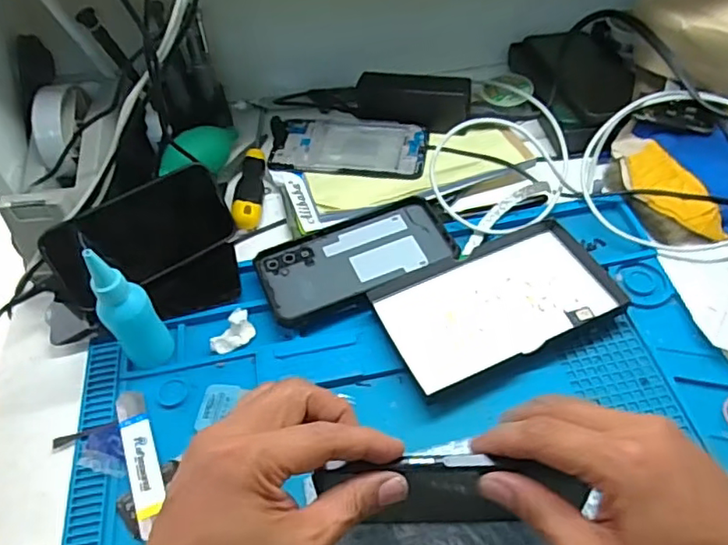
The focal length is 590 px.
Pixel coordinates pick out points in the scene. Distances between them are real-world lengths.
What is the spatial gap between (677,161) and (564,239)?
147 millimetres

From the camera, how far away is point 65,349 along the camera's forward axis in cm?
49.0

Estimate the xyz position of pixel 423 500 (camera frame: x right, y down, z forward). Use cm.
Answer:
(3.9, 15.0, 38.8)

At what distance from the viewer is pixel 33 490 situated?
409mm

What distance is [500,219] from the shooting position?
529mm

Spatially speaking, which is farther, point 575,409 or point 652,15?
point 652,15

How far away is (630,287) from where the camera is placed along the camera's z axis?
1.586 ft

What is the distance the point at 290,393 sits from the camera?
1.027ft

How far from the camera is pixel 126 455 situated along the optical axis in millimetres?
416

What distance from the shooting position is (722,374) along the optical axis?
427 mm

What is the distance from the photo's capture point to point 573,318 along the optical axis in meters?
0.456

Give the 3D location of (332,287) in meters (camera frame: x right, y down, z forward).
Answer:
(-0.026, 0.013, 0.492)

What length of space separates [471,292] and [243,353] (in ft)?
0.625

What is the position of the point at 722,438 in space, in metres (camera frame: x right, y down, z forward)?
(0.242, 0.112, 0.397)

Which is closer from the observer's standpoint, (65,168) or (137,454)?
(137,454)

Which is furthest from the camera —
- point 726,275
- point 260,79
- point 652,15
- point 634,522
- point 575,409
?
point 260,79

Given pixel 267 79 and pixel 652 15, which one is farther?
pixel 267 79

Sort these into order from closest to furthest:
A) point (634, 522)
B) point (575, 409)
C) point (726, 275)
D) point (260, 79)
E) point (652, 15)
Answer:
point (634, 522) → point (575, 409) → point (726, 275) → point (652, 15) → point (260, 79)

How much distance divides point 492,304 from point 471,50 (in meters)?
0.369

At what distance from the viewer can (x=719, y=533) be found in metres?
0.252

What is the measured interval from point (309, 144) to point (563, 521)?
0.435 metres

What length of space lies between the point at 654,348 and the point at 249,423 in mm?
317

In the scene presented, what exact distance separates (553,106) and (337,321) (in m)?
0.317
